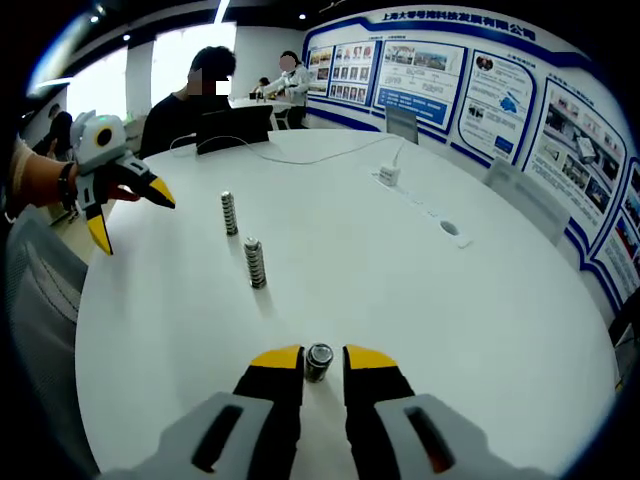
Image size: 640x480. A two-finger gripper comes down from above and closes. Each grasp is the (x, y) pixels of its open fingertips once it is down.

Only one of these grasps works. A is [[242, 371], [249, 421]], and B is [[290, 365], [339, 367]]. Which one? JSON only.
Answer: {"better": "B", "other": "misses"}

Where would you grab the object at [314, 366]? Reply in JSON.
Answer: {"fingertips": [[289, 358], [341, 375]]}

